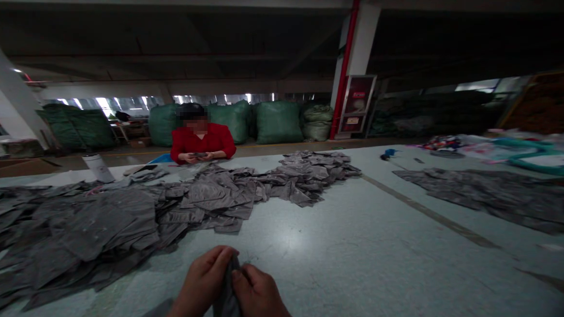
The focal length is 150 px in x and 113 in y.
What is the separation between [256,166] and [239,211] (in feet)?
1.687

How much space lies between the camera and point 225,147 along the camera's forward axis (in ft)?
3.738

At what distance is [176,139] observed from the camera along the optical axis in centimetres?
100.8

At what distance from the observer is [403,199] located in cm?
69.6

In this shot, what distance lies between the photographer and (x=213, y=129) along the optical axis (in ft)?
3.610

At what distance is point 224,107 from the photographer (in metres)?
3.832

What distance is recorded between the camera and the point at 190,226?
1.460 ft

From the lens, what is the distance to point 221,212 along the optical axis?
1.682ft

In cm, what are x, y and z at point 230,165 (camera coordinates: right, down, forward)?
(-36.2, 6.5, 100.6)

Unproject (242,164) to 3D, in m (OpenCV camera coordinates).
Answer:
(-0.287, 0.056, 1.050)

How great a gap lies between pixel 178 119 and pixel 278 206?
1017 millimetres

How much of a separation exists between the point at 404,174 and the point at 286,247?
0.889 meters

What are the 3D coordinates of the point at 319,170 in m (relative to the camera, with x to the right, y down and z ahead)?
(0.191, 0.079, 0.814)

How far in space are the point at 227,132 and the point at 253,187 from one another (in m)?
0.759

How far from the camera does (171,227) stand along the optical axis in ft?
1.341

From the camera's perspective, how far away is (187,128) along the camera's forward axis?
3.259ft
